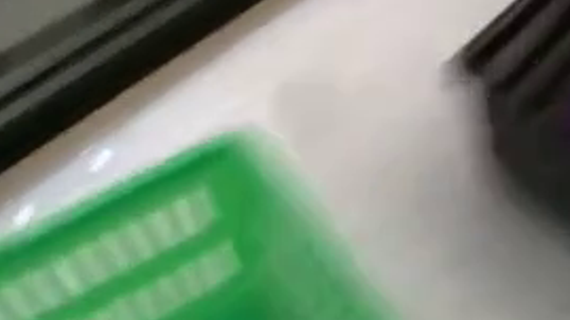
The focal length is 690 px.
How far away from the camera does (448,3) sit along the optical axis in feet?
1.015

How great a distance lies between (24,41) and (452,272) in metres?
1.579

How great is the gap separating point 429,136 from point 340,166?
1.45 inches

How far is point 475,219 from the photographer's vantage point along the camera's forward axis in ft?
0.778

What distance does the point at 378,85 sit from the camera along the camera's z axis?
11.10 inches

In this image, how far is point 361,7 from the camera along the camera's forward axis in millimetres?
312

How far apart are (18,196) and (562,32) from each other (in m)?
0.209

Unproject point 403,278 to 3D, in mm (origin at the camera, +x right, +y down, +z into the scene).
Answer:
(40, 40, 225)

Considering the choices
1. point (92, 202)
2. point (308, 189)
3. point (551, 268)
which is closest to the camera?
point (92, 202)

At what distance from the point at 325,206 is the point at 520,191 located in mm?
69

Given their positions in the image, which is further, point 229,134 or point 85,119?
point 85,119

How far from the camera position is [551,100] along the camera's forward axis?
0.258 m

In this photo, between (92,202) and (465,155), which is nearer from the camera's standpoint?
(92,202)

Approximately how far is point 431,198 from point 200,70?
112 millimetres

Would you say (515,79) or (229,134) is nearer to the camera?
(229,134)

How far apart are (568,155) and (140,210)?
0.121m

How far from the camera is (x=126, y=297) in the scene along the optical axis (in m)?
0.205

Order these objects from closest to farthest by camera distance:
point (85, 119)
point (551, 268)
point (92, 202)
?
1. point (92, 202)
2. point (551, 268)
3. point (85, 119)

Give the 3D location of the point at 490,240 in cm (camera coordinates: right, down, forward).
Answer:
(7.2, 2.8, 23.1)

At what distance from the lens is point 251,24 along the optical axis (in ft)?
1.022

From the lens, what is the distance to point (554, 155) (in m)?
0.197

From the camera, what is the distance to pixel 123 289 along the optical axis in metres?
0.203

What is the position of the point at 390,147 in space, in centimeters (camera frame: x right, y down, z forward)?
(4.1, -0.5, 26.1)
